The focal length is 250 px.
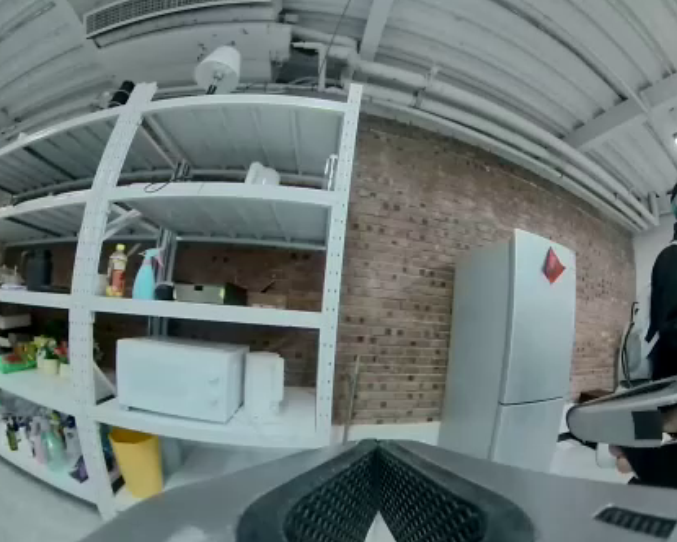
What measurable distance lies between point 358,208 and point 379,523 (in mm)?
1757

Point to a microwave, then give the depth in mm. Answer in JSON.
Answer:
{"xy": [180, 379], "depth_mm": 743}

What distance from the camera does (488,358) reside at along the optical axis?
102.7 centimetres

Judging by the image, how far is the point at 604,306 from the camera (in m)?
1.666

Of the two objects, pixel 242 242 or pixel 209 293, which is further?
pixel 242 242

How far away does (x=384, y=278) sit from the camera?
1507 millimetres

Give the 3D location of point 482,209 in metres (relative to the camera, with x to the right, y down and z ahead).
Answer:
(1.030, -0.485, 1.647)

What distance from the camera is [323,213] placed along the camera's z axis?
3.134 ft

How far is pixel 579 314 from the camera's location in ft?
5.278

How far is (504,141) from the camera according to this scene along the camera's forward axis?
1.522 meters

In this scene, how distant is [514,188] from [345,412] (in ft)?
6.937

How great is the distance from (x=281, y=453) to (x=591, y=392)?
2.756 metres

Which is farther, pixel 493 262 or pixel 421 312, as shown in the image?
pixel 421 312

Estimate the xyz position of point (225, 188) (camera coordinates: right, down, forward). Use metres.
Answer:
(-0.389, -0.291, 0.843)

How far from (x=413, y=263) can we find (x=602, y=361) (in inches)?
93.20

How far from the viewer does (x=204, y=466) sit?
3.171 ft

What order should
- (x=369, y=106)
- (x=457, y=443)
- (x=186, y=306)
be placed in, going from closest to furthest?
(x=186, y=306), (x=457, y=443), (x=369, y=106)

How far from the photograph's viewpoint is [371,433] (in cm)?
131.2
